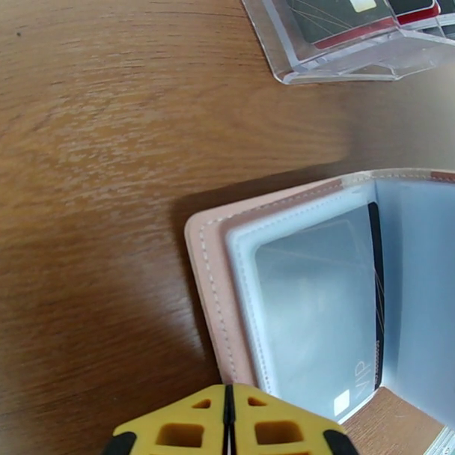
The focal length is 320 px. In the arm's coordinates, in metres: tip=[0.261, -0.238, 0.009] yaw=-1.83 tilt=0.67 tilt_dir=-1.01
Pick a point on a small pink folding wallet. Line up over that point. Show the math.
Small pink folding wallet: pixel (375, 297)
Spot straight below the gripper: (238, 386)
Error right in the image ≈ 0.058 m
Error up in the image ≈ 0.025 m
Image right, in the arm's axes = (cos(yaw), sin(yaw)) = (cos(-1.83), sin(-1.83)) = (-0.256, -0.967)
Image up, in the arm's axes = (-sin(yaw), cos(yaw)) = (0.967, -0.256)
Move = error right * image right + error up * image up = 0.058 * (-0.256, -0.967) + 0.025 * (0.967, -0.256) = (0.009, -0.062) m
Target = tip + move = (0.261, -0.238) + (0.009, -0.062) = (0.270, -0.300) m
Distance to move = sqrt(0.009^2 + (-0.062)^2) = 0.063 m
Lined up before moving (within 0.02 m)? 0.063 >= 0.02, so no
